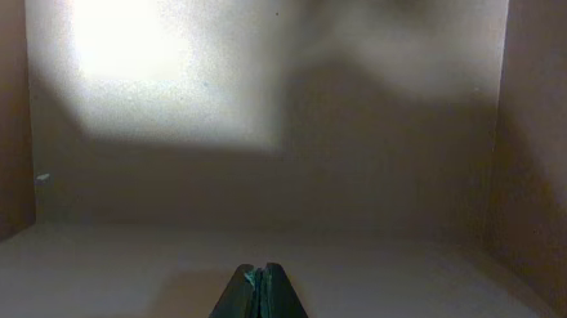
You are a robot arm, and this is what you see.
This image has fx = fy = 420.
Could you tell me how far apart the spot at pixel x=351, y=305 and the spot at pixel x=393, y=225 really are?
Options: 4 centimeters | 6 centimeters
6 centimeters

delta depth the spot at pixel x=383, y=106 vs the spot at pixel x=438, y=296?
Options: 2 centimeters | 3 centimeters
3 centimeters

The spot at pixel x=351, y=305 vs the spot at pixel x=342, y=98: is the first one farther from the camera?
Options: No | Yes
No

whats closer to the camera the spot at pixel x=23, y=260 or the spot at pixel x=393, y=225
Options: the spot at pixel x=23, y=260 | the spot at pixel x=393, y=225
the spot at pixel x=23, y=260

Estimate the true distance between the spot at pixel x=248, y=12 and the spot at pixel x=383, y=106.
Options: 13 centimeters | 19 centimeters | 6 centimeters | 9 centimeters
6 centimeters

Please tell me the depth of the spot at pixel x=248, y=12 as seen from the camera.
Options: 16 centimeters | 10 centimeters | 26 centimeters
16 centimeters

Any idea how far the spot at pixel x=342, y=98 is from the spot at pixel x=23, y=260?
Options: 7 centimeters | 13 centimeters | 25 centimeters
13 centimeters

